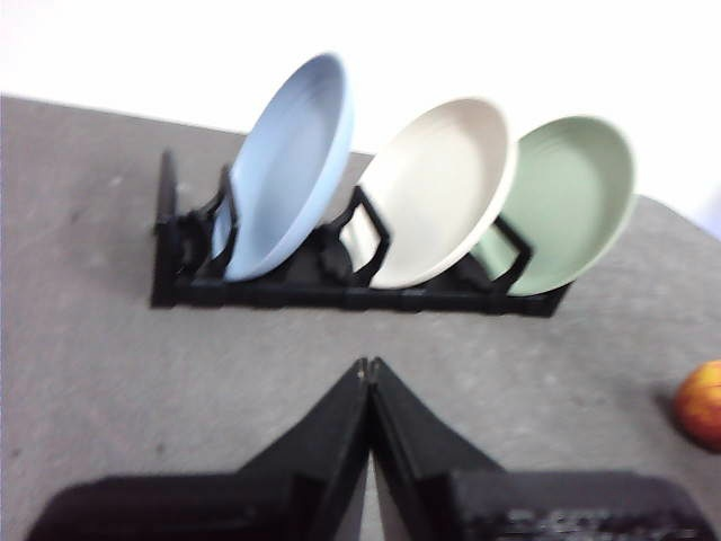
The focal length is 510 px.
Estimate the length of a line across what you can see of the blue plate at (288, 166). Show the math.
True size ~ 18.6 cm
Opposite edges: (232, 280), (341, 63)
Apparent size = sqrt((341 - 232)**2 + (280 - 63)**2) = 243 px
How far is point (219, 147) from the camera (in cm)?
68.1
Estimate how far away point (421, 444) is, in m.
0.09
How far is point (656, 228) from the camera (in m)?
0.91
